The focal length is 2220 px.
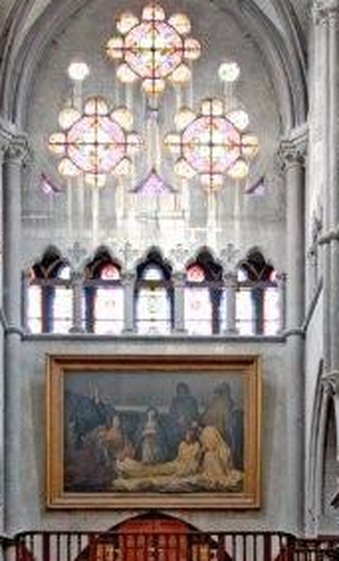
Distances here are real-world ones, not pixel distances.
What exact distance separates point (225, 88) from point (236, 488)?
367 inches

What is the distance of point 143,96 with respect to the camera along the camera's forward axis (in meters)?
50.3

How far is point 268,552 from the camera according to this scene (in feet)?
137

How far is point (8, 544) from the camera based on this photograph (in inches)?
1781

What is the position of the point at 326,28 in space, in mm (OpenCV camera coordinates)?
(2838, -4562, 40397)

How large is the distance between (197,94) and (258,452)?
8626mm

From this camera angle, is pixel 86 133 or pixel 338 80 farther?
pixel 86 133

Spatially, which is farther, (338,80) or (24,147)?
(24,147)

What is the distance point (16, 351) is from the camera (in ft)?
155

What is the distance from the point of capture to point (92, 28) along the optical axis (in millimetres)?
50240

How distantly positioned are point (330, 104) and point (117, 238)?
10.1 metres

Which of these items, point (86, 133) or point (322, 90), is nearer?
point (322, 90)

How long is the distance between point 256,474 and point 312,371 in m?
3.11

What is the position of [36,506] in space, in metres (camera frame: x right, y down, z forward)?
(-2.81, 4.79, 46.99)

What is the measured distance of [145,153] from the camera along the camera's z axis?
1969 inches

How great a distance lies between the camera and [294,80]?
157ft

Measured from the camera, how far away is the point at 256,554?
45.2 meters

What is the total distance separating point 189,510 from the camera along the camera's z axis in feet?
154

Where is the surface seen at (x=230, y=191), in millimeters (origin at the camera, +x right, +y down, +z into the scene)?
(1370, -1989, 49620)

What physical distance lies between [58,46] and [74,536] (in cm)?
1142

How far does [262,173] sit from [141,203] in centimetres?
280
